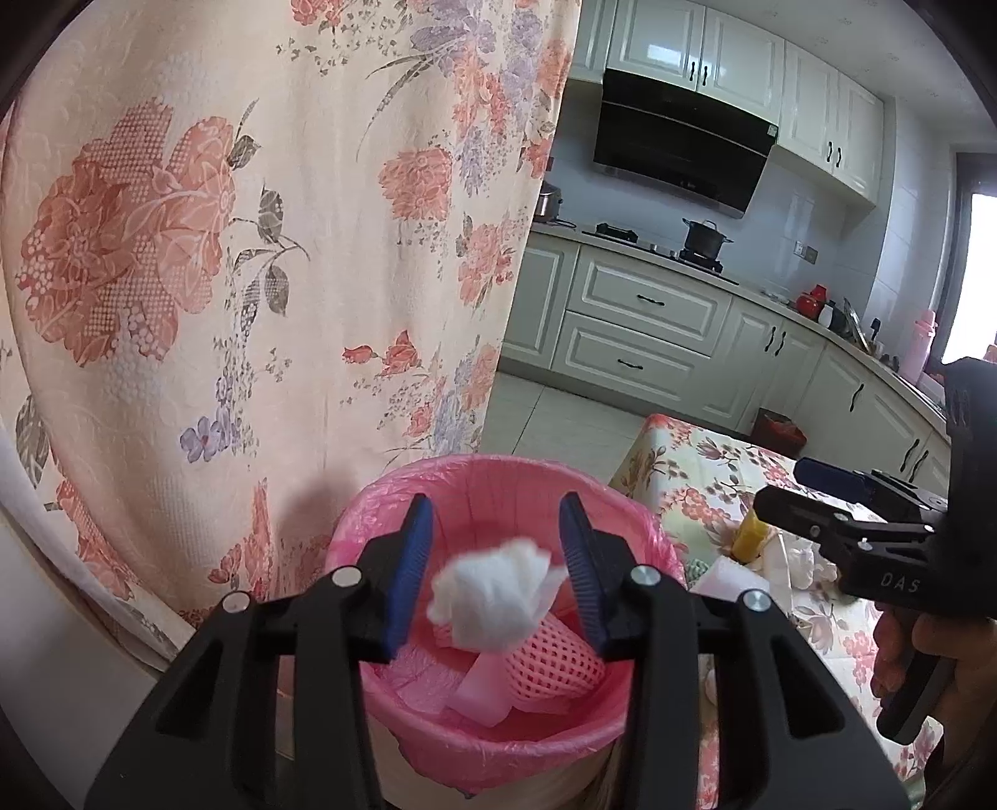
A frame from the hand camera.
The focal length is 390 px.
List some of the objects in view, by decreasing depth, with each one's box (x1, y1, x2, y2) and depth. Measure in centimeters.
- black gas stove: [583, 222, 738, 284]; 166.2 cm
- black cooking pot: [682, 218, 733, 260]; 155.4 cm
- dark red trash bin: [750, 408, 807, 459]; 142.0 cm
- black range hood: [594, 70, 778, 217]; 136.5 cm
- pink trash bin: [325, 455, 684, 793]; 33.2 cm

